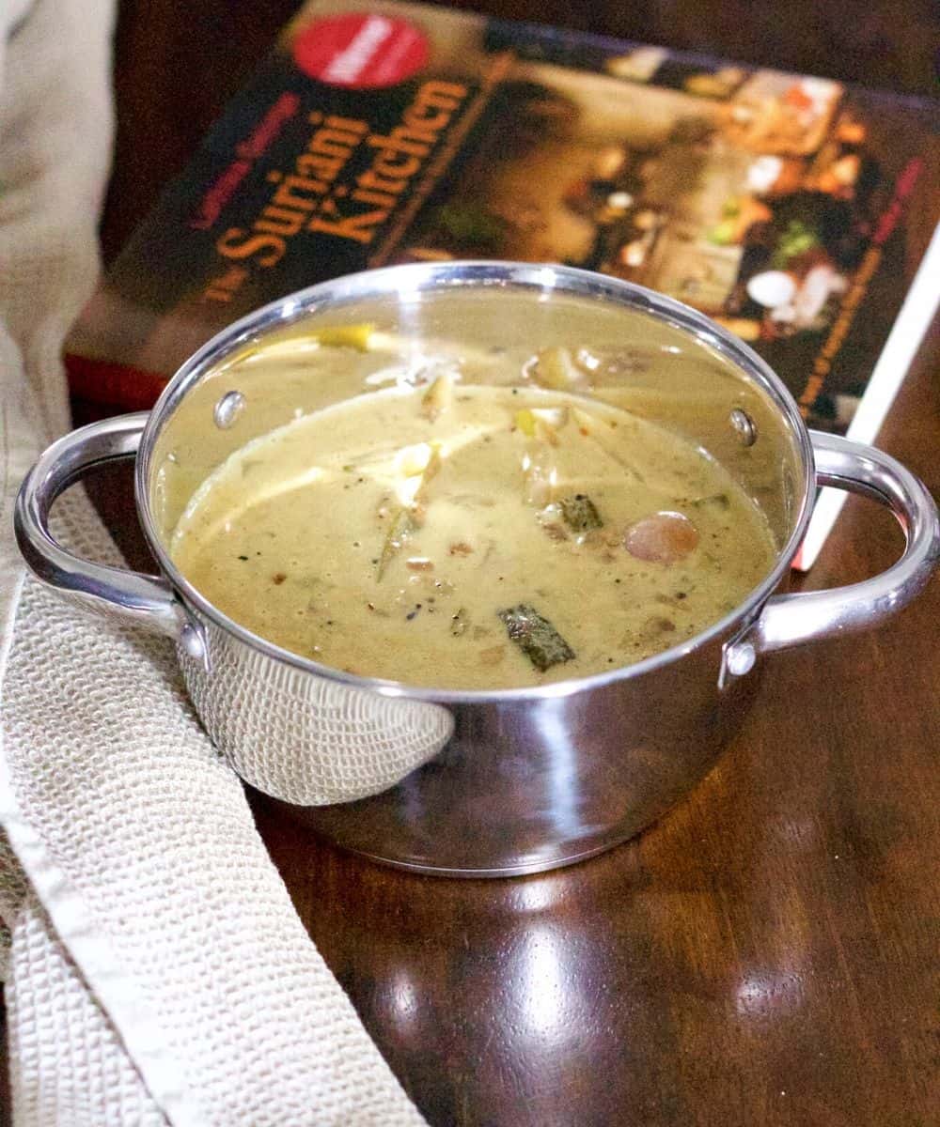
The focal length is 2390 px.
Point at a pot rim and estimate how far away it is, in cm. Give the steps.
Position in the image: (518, 282)
Edge pixels: (146, 434), (811, 456)
Span in the image = √((811 − 146)² + (456 − 434)²) = 665 px
True span ≈ 17.9 cm
Distance = focal length × true span / span in the image = 2390 × 17.9 / 665 = 64.3 cm
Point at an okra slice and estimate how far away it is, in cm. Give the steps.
Position in the image: (535, 637)
Edge pixels: (507, 609), (562, 661)
Span in the image = √((562 − 507)² + (661 − 609)²) = 76 px
True span ≈ 2.0 cm
Distance = focal length × true span / span in the image = 2390 × 2.0 / 76 = 62.9 cm
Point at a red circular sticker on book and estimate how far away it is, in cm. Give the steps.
Position in the image: (360, 51)
Edge pixels: (293, 51), (427, 50)
Span in the image = √((427 − 293)² + (51 − 50)²) = 134 px
True span ≈ 4.7 cm
Distance = focal length × true span / span in the image = 2390 × 4.7 / 134 = 83.8 cm
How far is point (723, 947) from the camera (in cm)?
58.4
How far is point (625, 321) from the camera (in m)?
0.665
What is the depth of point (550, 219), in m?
0.782
